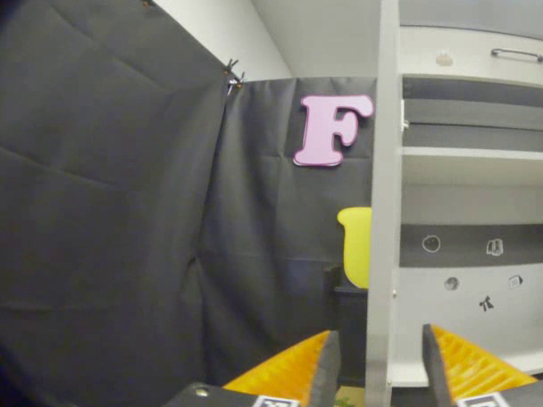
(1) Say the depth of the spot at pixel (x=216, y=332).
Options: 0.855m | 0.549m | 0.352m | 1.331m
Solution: 0.855m
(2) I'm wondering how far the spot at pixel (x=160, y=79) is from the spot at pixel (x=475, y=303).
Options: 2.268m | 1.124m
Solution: 1.124m
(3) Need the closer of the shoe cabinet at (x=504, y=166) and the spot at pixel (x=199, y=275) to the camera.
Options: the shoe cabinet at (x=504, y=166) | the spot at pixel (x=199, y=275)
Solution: the shoe cabinet at (x=504, y=166)
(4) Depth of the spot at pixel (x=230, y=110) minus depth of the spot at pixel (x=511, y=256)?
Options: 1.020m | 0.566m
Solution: 0.566m
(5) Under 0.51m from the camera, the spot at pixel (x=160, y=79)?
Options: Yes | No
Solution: No
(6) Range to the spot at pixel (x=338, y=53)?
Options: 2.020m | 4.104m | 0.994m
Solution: 2.020m
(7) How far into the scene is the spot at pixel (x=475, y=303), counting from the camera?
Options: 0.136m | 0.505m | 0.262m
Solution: 0.505m
